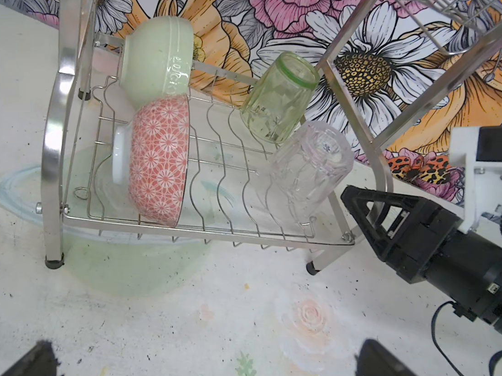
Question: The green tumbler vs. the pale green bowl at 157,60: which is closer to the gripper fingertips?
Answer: The pale green bowl

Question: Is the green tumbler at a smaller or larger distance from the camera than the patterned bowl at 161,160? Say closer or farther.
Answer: Farther

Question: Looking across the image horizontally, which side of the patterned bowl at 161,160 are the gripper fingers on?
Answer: Right

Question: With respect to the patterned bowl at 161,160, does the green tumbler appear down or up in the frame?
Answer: Up

